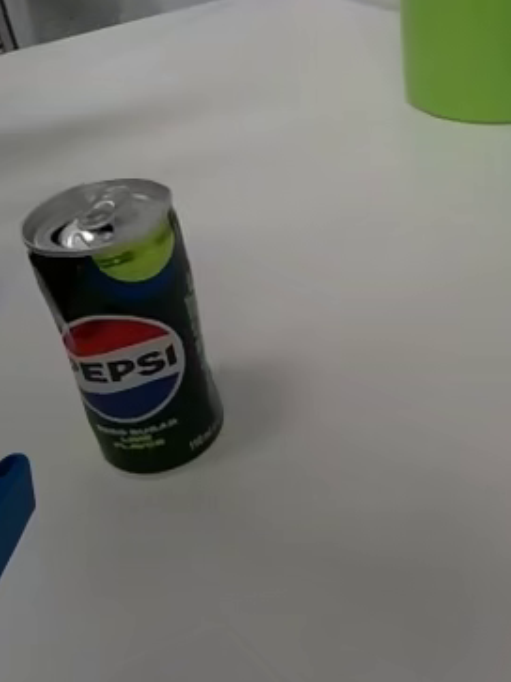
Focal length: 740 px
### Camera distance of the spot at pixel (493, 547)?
Approximately 9.6 inches.

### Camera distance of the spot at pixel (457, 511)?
Approximately 10.1 inches.

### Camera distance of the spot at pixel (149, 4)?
Approximately 58.5 inches.

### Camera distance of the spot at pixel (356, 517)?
Approximately 10.4 inches.

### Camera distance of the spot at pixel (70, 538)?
Approximately 10.9 inches.

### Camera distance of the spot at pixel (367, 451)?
Approximately 11.3 inches.

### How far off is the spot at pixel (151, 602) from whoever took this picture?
That's 9.8 inches.

